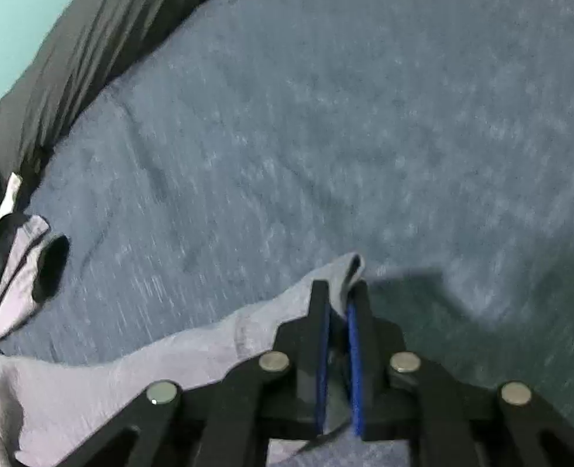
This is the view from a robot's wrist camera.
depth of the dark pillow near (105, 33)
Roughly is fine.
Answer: It's about 23 inches away.
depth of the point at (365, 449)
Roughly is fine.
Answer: It's about 6 inches away.
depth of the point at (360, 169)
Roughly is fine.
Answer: It's about 9 inches away.
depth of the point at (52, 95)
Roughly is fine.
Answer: It's about 24 inches away.
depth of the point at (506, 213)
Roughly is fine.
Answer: It's about 6 inches away.
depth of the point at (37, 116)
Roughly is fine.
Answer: It's about 24 inches away.
